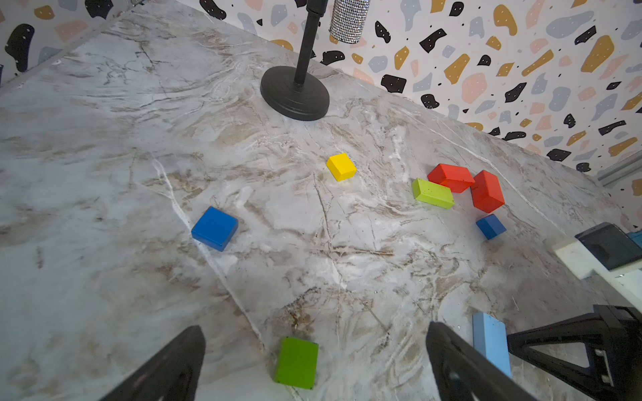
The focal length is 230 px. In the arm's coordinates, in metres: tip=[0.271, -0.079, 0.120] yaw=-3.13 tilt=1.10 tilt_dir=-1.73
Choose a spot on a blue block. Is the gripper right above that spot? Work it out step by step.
Blue block: pixel (489, 329)
Going straight down, the gripper lands at: (270, 361)
Error right in the image ≈ 0.229 m
Error up in the image ≈ 0.027 m
Image right, in the arm's axes = (cos(yaw), sin(yaw)) = (cos(-3.13), sin(-3.13)) = (-1.000, -0.012)
Image up, in the arm's axes = (-sin(yaw), cos(yaw)) = (0.012, -1.000)
Move = error right * image right + error up * image up = 0.229 * (-1.000, -0.012) + 0.027 * (0.012, -1.000) = (-0.229, -0.030) m
Target = tip + move = (0.271, -0.079) + (-0.229, -0.030) = (0.042, -0.109) m
Length of the move = sqrt((-0.229)^2 + (-0.030)^2) = 0.231 m
Lined up (within 0.02 m)? 0.231 >= 0.02, so no
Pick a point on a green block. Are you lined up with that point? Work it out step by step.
Green block: pixel (299, 351)
Going straight down, the gripper lands at: (270, 361)
Error right in the image ≈ 0.020 m
Error up in the image ≈ 0.005 m
Image right, in the arm's axes = (cos(yaw), sin(yaw)) = (cos(-3.13), sin(-3.13)) = (-1.000, -0.012)
Image up, in the arm's axes = (-sin(yaw), cos(yaw)) = (0.012, -1.000)
Move = error right * image right + error up * image up = 0.020 * (-1.000, -0.012) + 0.005 * (0.012, -1.000) = (-0.020, -0.005) m
Target = tip + move = (0.271, -0.079) + (-0.020, -0.005) = (0.251, -0.084) m
Length of the move = sqrt((-0.020)^2 + (-0.005)^2) = 0.021 m
Lined up (within 0.02 m)? 0.021 >= 0.02, so no
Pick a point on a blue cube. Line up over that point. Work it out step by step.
Blue cube: pixel (215, 229)
Going straight down, the gripper lands at: (270, 361)
Error right in the image ≈ -0.064 m
Error up in the image ≈ 0.095 m
Image right, in the arm's axes = (cos(yaw), sin(yaw)) = (cos(-3.13), sin(-3.13)) = (-1.000, -0.012)
Image up, in the arm's axes = (-sin(yaw), cos(yaw)) = (0.012, -1.000)
Move = error right * image right + error up * image up = -0.064 * (-1.000, -0.012) + 0.095 * (0.012, -1.000) = (0.065, -0.094) m
Target = tip + move = (0.271, -0.079) + (0.065, -0.094) = (0.336, -0.173) m
Length of the move = sqrt(0.065^2 + (-0.094)^2) = 0.114 m
Lined up before the move (within 0.02 m)? 0.114 >= 0.02, so no
